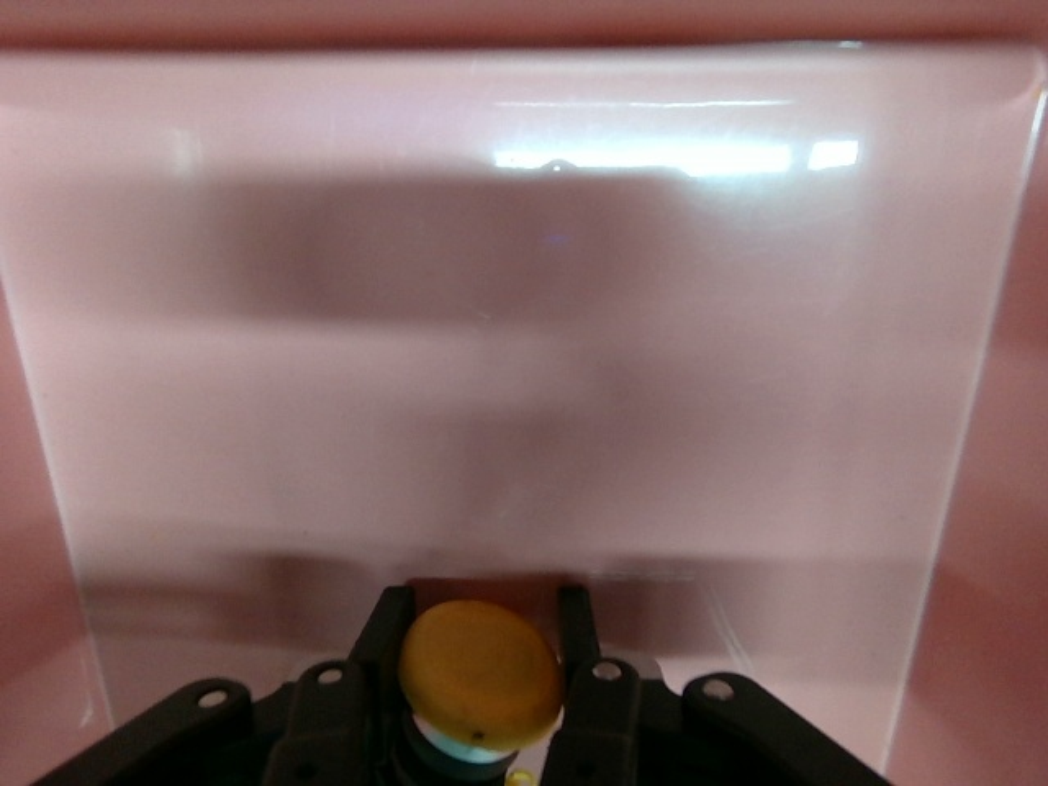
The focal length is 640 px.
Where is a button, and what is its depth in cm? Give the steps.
Position in the image: (478, 675)
Opposite edges: (460, 742), (505, 607)
Span in pixels = sqrt((505 - 460)^2 + (742 - 607)^2) = 142 px
True span: about 3.1 cm
Depth = focal length * true span / span in pixels = 640 * 3.1 / 142 = 14.0 cm
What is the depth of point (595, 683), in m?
0.12
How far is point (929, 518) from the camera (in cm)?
14.2
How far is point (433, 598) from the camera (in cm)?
16.0
